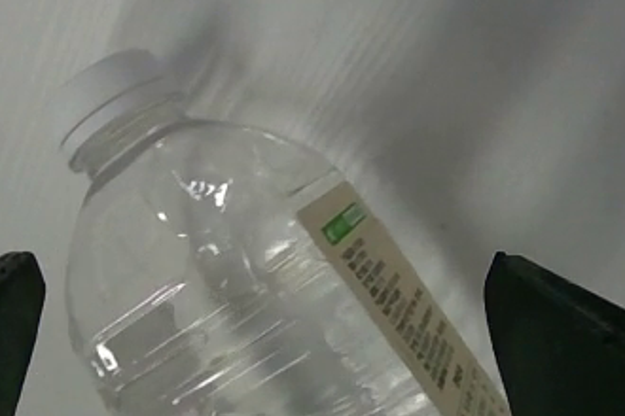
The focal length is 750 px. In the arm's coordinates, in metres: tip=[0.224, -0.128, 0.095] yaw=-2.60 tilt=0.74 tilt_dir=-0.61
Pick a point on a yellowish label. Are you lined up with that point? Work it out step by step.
Yellowish label: pixel (355, 242)
Where the gripper would land, going straight down: (324, 207)
Gap right in the picture ≈ 0.007 m
Gap up in the picture ≈ -0.010 m
Picture right, in the arm's axes = (cos(yaw), sin(yaw)) = (cos(-2.60), sin(-2.60)) = (-0.857, -0.516)
Picture up, in the arm's axes = (-sin(yaw), cos(yaw)) = (0.516, -0.857)
Move = gap right × picture right + gap up × picture up = 0.007 × (-0.857, -0.516) + (-0.010) × (0.516, -0.857) = (-0.011, 0.005) m
Goal = tip + move = (0.224, -0.128) + (-0.011, 0.005) = (0.213, -0.123) m
Length of the move = √((-0.011)² + 0.005²) = 0.012 m
Lined up (within 0.02 m)? 0.012 < 0.02, so yes
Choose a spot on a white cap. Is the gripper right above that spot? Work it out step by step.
White cap: pixel (124, 82)
Where the gripper would land, going straight down: (324, 207)
Gap right in the picture ≈ -0.060 m
Gap up in the picture ≈ 0.030 m
Picture right, in the arm's axes = (cos(yaw), sin(yaw)) = (cos(-2.60), sin(-2.60)) = (-0.857, -0.516)
Picture up, in the arm's axes = (-sin(yaw), cos(yaw)) = (0.516, -0.857)
Move = gap right × picture right + gap up × picture up = -0.060 × (-0.857, -0.516) + 0.030 × (0.516, -0.857) = (0.067, 0.005) m
Goal = tip + move = (0.224, -0.128) + (0.067, 0.005) = (0.291, -0.123) m
Length of the move = √(0.067² + 0.005²) = 0.067 m
Lined up (within 0.02 m)? 0.067 ≥ 0.02, so no
